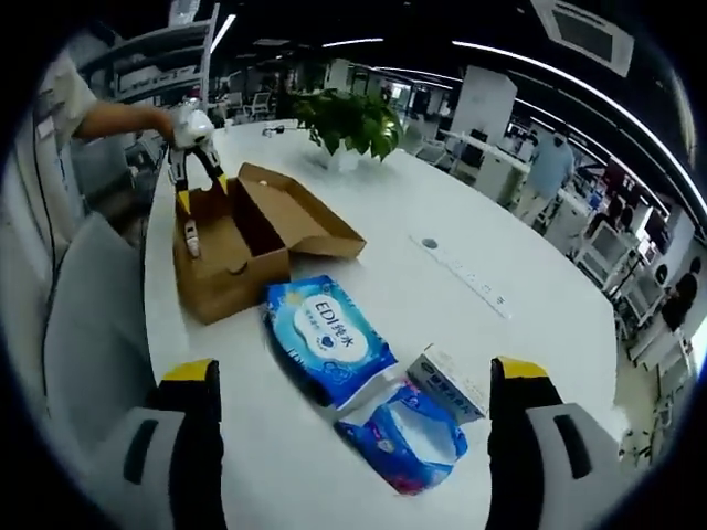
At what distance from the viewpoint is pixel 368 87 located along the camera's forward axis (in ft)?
17.031

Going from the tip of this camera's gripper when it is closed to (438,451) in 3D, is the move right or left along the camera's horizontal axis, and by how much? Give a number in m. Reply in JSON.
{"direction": "right", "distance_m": 0.072}

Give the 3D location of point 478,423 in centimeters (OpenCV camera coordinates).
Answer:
(17.4, 22.8, 23.3)

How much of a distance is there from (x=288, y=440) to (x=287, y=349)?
0.114 m

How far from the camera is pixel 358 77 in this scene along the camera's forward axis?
498.9cm

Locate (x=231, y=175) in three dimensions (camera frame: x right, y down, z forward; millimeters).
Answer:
(-420, -294, 677)

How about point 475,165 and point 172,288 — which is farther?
point 475,165

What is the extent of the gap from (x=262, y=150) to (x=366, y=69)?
612.8 cm

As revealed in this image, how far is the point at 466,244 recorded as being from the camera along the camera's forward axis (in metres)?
0.557

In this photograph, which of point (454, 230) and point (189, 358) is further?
point (454, 230)

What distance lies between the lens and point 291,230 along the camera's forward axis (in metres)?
0.370

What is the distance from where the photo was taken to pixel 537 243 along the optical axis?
663 mm

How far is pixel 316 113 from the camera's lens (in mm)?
615

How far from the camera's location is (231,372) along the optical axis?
248 mm

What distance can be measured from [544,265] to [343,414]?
2.355 feet

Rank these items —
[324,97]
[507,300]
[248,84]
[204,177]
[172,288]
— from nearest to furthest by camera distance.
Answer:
[172,288] < [507,300] < [324,97] < [204,177] < [248,84]

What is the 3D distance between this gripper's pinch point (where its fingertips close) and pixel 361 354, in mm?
147

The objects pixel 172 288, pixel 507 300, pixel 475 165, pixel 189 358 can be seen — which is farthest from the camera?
pixel 475 165

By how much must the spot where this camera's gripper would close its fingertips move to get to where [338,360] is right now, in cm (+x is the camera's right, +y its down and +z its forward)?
(-3.0, 5.8, 12.2)

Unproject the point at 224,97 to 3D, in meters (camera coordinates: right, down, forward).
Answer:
(-3.193, -4.026, 4.001)

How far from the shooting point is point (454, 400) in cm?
22.2

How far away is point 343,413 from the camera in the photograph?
9.37 inches

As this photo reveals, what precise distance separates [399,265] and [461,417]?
304mm

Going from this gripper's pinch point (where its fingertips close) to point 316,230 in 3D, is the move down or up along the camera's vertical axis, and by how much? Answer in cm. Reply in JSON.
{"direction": "up", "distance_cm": 11.6}

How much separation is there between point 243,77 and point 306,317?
253.29 inches

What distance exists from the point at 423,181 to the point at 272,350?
802 mm

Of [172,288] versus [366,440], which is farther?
[172,288]
